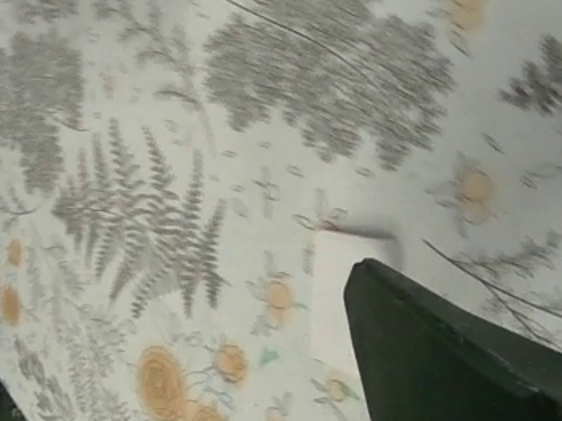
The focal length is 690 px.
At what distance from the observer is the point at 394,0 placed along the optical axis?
239 millimetres

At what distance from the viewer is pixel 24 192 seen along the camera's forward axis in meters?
0.437

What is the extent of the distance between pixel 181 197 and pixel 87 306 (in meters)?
0.110

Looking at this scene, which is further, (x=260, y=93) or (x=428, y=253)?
(x=260, y=93)

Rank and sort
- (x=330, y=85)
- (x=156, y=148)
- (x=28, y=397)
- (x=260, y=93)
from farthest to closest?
1. (x=28, y=397)
2. (x=156, y=148)
3. (x=260, y=93)
4. (x=330, y=85)

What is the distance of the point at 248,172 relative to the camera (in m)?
0.291

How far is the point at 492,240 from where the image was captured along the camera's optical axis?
0.723ft

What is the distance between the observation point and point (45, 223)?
420mm

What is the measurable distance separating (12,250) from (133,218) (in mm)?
155

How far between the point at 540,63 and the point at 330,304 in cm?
11.0

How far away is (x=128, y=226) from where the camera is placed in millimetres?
354

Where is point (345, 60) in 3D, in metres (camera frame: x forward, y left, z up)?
(0.254, -0.022, 0.054)

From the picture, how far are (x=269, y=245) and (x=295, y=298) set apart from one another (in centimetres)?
2.4

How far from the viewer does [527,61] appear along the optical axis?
210mm

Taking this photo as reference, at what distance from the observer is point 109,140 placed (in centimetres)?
36.4

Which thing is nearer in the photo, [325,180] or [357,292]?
[357,292]

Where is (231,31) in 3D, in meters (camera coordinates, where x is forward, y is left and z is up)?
(0.294, 0.022, 0.077)

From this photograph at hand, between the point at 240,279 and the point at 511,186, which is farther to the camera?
the point at 240,279

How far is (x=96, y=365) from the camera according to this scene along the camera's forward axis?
0.383m

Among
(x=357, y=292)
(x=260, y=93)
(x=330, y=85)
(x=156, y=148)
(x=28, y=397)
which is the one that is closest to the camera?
(x=357, y=292)

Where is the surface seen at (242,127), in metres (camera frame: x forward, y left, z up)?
(0.292, 0.017, 0.035)

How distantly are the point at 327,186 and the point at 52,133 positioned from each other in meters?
0.217

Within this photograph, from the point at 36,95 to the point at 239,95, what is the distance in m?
0.190
